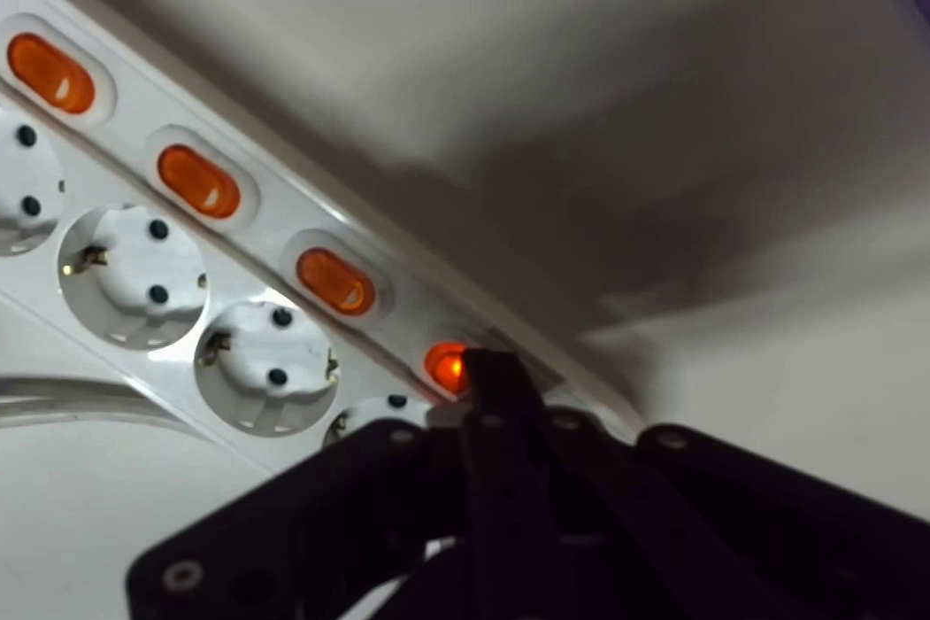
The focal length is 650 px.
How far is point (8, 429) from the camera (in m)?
0.23
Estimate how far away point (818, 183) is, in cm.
18.6
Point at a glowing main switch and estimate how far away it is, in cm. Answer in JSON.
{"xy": [43, 67], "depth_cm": 15.0}
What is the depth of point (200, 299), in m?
0.18
